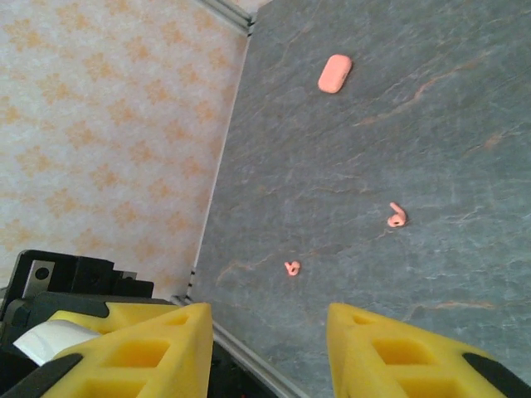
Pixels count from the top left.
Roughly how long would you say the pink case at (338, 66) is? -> 5.9 centimeters.
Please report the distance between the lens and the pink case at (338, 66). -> 50.6 centimeters.
